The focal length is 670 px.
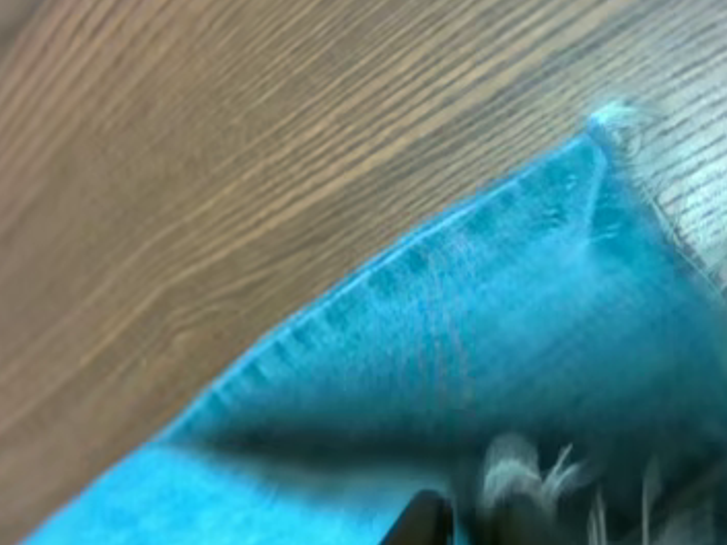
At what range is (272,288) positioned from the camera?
0.273 metres

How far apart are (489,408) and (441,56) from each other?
12.0 centimetres

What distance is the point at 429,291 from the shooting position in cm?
23.3

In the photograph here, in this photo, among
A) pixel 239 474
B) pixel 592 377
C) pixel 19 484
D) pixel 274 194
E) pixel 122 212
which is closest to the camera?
pixel 592 377

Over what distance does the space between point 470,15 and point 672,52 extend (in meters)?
0.067

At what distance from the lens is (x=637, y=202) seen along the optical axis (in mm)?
192

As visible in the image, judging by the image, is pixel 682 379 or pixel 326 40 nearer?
pixel 682 379

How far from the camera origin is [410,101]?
0.233 meters

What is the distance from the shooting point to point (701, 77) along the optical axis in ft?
0.589

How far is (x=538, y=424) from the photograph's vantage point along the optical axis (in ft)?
0.703

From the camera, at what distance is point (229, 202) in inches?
11.11

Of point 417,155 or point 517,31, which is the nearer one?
point 517,31

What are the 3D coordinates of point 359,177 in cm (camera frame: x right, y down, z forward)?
(-0.1, -3.4, 24.7)

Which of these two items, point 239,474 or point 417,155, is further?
point 239,474

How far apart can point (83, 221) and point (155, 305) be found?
0.191ft

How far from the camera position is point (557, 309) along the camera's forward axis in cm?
20.8

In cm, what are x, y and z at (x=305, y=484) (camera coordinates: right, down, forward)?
(-2.2, 8.4, 27.1)

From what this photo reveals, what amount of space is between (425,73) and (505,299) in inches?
3.23

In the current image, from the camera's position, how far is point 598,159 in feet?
0.649

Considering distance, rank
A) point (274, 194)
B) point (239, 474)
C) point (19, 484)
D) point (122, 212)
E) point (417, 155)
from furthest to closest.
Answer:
point (19, 484)
point (122, 212)
point (239, 474)
point (274, 194)
point (417, 155)

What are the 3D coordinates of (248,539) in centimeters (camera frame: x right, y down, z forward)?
(-4.8, 11.3, 29.1)

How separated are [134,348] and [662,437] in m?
0.231

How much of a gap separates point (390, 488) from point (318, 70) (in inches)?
6.19
